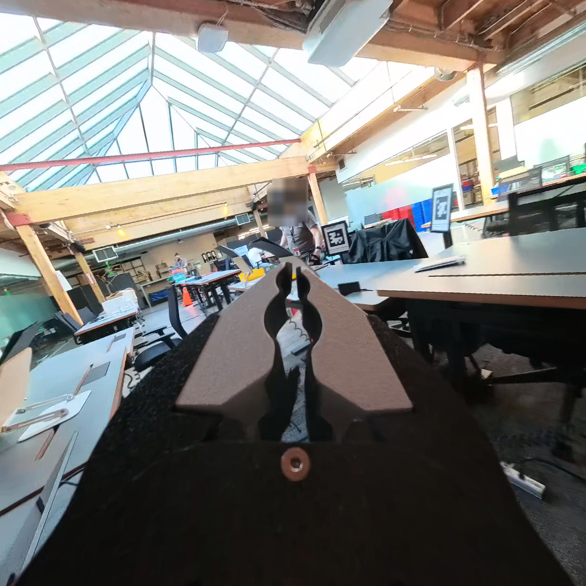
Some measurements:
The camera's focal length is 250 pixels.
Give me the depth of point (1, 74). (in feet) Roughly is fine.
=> 12 feet.
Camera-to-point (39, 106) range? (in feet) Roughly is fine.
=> 16 feet.
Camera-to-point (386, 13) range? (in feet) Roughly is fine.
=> 7 feet.
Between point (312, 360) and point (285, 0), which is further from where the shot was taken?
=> Point (285, 0).
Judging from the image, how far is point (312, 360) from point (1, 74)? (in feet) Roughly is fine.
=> 22 feet.
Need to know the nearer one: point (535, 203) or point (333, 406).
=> Point (333, 406).
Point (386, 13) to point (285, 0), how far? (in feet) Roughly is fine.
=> 3 feet.
